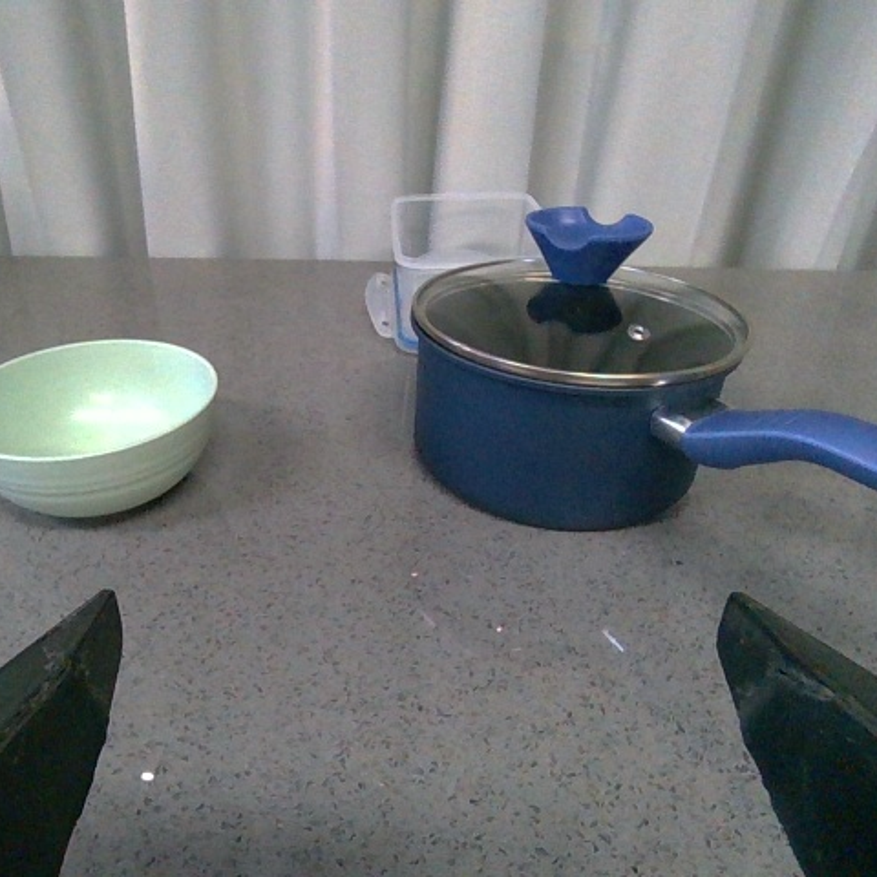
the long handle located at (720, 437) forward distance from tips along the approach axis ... 0.181 m.
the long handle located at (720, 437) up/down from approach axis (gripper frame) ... 0.074 m down.
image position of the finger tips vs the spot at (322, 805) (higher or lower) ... Higher.
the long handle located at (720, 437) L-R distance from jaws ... 0.144 m to the right.
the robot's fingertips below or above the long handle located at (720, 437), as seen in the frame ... Below.
